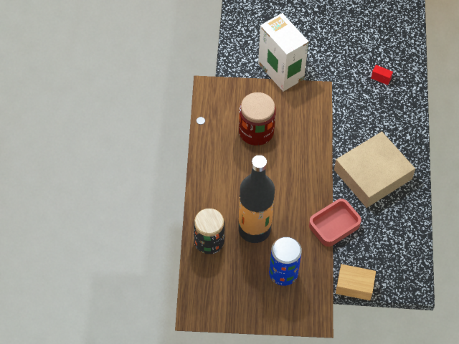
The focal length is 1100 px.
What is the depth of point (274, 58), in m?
2.68
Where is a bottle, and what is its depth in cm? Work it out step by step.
Pixel: (256, 203)
Opposite edges: (239, 198), (273, 200)
Apparent size = sqrt((273 - 239)^2 + (200 - 198)^2) = 34 px
True size ≈ 7.5 cm
Distance = focal length * true size / apparent size = 1100 * 7.5 / 34 = 242.6 cm
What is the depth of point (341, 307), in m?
3.44
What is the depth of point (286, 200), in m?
2.58
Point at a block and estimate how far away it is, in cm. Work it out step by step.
Pixel: (381, 74)
Opposite edges: (372, 71), (391, 78)
Apparent size = sqrt((391 - 372)^2 + (78 - 71)^2) = 20 px
True size ≈ 5.0 cm
Distance = focal length * true size / apparent size = 1100 * 5.0 / 20 = 275.0 cm
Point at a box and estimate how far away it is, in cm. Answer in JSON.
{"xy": [282, 51], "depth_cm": 262.1}
